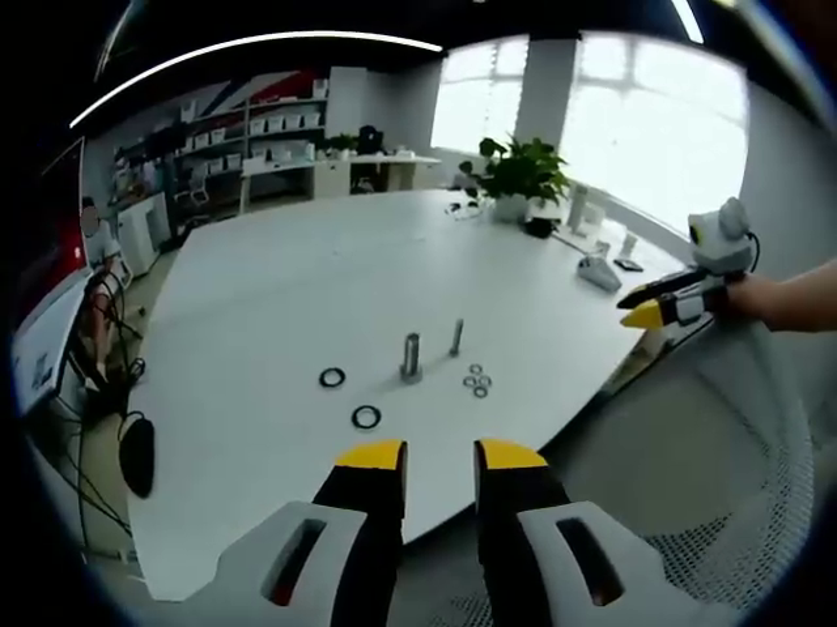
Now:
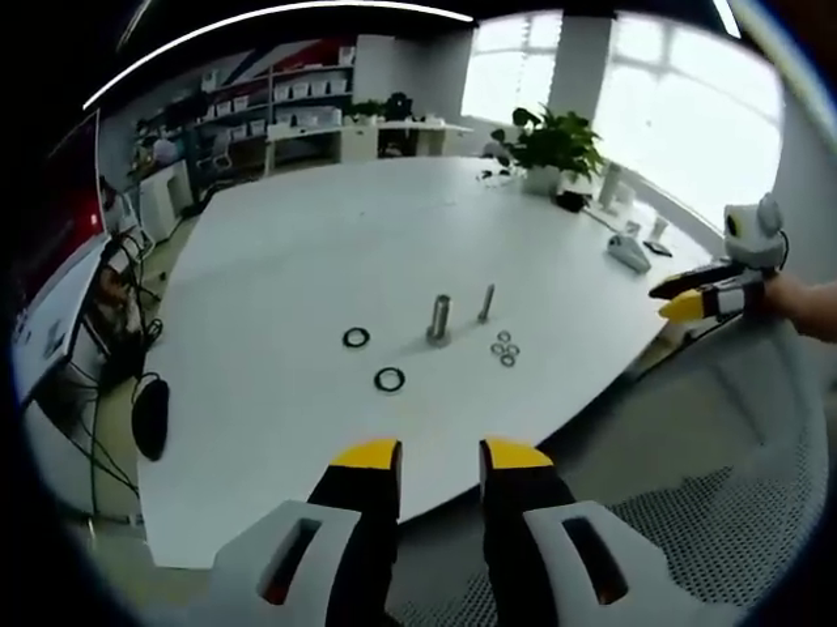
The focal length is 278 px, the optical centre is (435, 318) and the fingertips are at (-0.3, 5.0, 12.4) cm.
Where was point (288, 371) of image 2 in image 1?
[268, 411]
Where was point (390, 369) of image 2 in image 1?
[366, 407]
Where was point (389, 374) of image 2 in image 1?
[365, 412]
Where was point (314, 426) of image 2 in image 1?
[295, 464]
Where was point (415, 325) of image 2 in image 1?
[388, 363]
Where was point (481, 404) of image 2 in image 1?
[457, 435]
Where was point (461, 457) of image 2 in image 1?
[447, 484]
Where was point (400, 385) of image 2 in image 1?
[377, 423]
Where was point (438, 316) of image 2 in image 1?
[410, 354]
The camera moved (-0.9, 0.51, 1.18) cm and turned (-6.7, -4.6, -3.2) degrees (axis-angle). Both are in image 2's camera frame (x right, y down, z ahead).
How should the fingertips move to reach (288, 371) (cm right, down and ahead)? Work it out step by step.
Match in image 1: (268, 411)
Lens distortion: too large to triangulate
Estimated depth ≈ 29.6 cm
Right of the camera ≈ -17.8 cm
Down from the camera ≈ 6.4 cm
Offset = (right, down, depth) - fingertips = (-17.8, 6.4, 29.6) - (-0.3, 5.0, 12.4) = (-17.5, 1.4, 17.2) cm
Between the fingers? no
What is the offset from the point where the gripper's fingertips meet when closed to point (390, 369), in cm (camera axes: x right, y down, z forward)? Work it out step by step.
Match in image 1: (366, 407)
Lens distortion: small
Corrected for the turn = (366, 407) rotated by (6.7, 4.6, 3.2) degrees = (387, 368)
Disparity in x = 387 - 390 = -3 px, too small to triangulate
Estimated depth ≈ 31.7 cm
Right of the camera ≈ -5.2 cm
Down from the camera ≈ 6.0 cm
Offset = (right, down, depth) - fingertips = (-5.2, 6.0, 31.7) - (-0.3, 5.0, 12.4) = (-4.9, 1.0, 19.3) cm
Between the fingers? no
